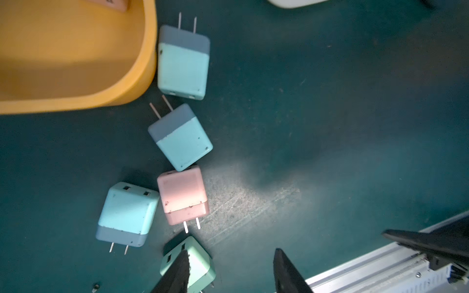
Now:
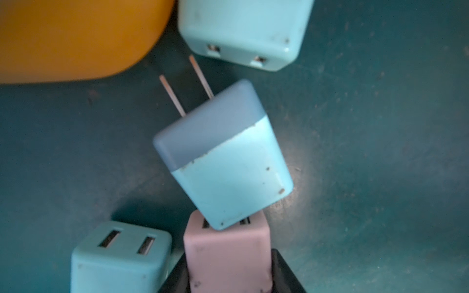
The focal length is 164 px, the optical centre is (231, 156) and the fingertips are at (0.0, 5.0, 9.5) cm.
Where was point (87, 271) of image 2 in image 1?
[118, 200]
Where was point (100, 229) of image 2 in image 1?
[120, 184]
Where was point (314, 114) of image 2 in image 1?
[223, 118]
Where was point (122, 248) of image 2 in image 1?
[135, 191]
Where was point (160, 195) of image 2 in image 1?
[146, 167]
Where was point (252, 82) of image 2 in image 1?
[188, 103]
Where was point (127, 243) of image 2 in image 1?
[136, 191]
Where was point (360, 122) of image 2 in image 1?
[245, 121]
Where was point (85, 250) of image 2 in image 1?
[117, 188]
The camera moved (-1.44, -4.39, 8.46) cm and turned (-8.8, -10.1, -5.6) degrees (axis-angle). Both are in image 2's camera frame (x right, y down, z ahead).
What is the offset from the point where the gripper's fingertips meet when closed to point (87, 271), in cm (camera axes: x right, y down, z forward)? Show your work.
Same point in image 1: (118, 200)
Lens distortion: small
Without the rotation = (118, 200) rotated by (8.8, 10.1, 5.6) degrees = (156, 162)
Disparity in y = 162 - 271 = -109 px
Pixels from centre = 162 - 156 = 6 px
Depth = (focal length · move down - pixels from centre · move ahead) / disparity = (164 · (-4.39) - 6 · 8.46) / (-109) = (-719.96 - 50.76) / (-109) = -770.72 / (-109) = 7.1 cm
Right of the camera ≈ -6.3 cm
Down from the camera ≈ 4.6 cm
From the fingertips = (right, down, depth) - fingertips = (-6.3, 4.6, 7.1) - (0.0, 5.0, 9.5) = (-6.3, -0.4, -2.4) cm
If I closed now, would that point be between the fingertips? no
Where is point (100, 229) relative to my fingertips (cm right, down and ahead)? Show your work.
Same point in image 1: (120, 184)
Lens distortion: small
Without the rotation = (120, 184) rotated by (8.8, 10.1, 5.6) degrees = (158, 149)
Disparity in y = 149 - 229 = -80 px
Pixels from centre = 149 - 156 = -7 px
Depth = (focal length · move down - pixels from centre · move ahead) / disparity = (164 · (-4.39) - (-7) · 8.46) / (-80) = (-719.96 - (-59.22)) / (-80) = -660.74 / (-80) = 8.3 cm
Right of the camera ≈ -6.6 cm
Down from the camera ≈ 3.5 cm
From the fingertips = (right, down, depth) - fingertips = (-6.6, 3.5, 8.3) - (0.0, 5.0, 9.5) = (-6.6, -1.5, -1.2) cm
If I closed now, would that point be between the fingertips? no
